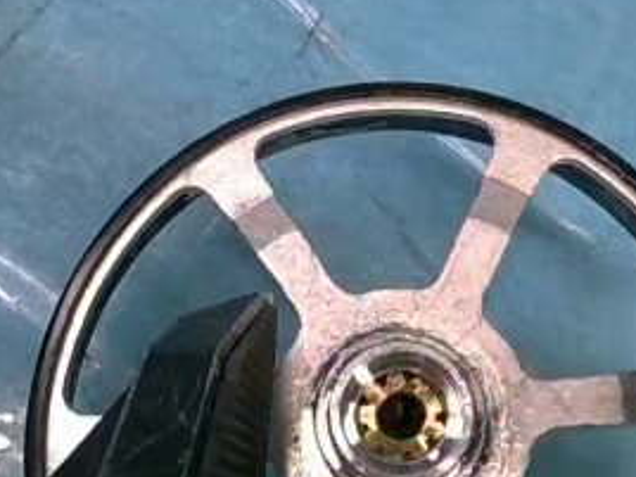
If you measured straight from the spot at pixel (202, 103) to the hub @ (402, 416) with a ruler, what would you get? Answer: 6.4 cm
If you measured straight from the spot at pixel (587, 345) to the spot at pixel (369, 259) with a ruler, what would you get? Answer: 3.3 cm
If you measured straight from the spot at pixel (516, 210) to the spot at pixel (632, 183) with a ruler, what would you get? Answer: 2.0 cm
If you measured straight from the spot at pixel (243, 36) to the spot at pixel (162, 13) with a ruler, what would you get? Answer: 1.3 cm
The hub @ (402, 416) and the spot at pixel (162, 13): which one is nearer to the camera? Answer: Looks like the hub @ (402, 416).
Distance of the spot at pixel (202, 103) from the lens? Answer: The camera is 14.2 cm from the spot at pixel (202, 103).
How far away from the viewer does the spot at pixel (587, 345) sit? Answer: Approximately 13.1 cm.
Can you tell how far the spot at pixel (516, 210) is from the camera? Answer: Somewhere near 11.2 cm.
